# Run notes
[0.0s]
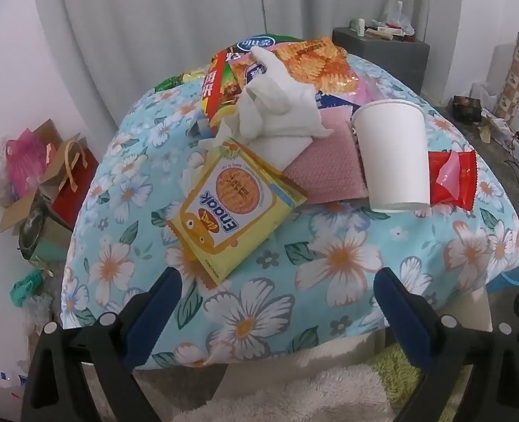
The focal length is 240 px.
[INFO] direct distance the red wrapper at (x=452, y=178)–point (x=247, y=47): 31.3 centimetres
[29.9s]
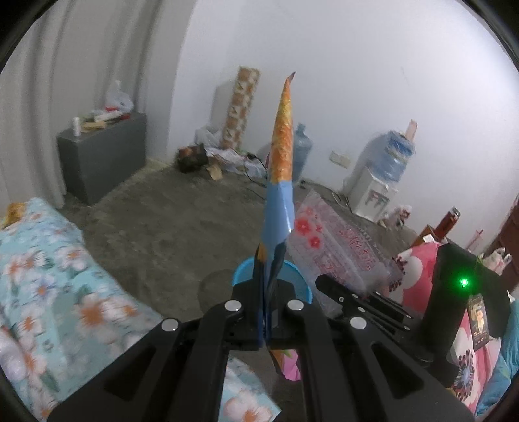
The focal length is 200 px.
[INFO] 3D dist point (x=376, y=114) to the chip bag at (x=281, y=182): 165.6 centimetres
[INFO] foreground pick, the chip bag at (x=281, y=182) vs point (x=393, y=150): The chip bag at (x=281, y=182)
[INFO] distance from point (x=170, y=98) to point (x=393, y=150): 158.7 centimetres
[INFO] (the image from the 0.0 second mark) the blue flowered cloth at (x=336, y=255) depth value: 17.3 centimetres
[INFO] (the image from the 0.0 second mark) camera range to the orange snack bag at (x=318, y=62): 24.2 centimetres
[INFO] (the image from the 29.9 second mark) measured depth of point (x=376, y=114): 121.6 centimetres
